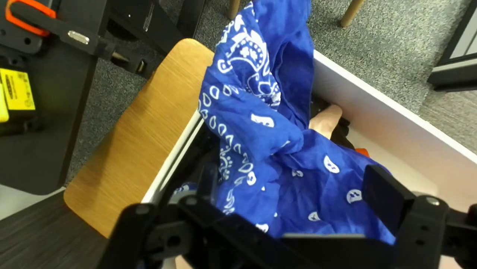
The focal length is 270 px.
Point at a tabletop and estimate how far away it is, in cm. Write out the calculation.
Pixel: (145, 138)
Edge pixels: (83, 220), (212, 52)
Apparent size = √((212 - 83)² + (220 - 52)²) = 212 px
Actual size ≈ 31.2 cm
Depth = focal length × actual size / apparent size = 270 × 31.2 / 212 = 39.7 cm
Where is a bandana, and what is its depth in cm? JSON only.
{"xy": [298, 160], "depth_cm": 25.6}
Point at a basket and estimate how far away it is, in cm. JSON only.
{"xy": [376, 116], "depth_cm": 29.0}
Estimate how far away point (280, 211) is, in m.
0.267
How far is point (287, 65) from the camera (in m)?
0.253
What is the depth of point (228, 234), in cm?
8.7
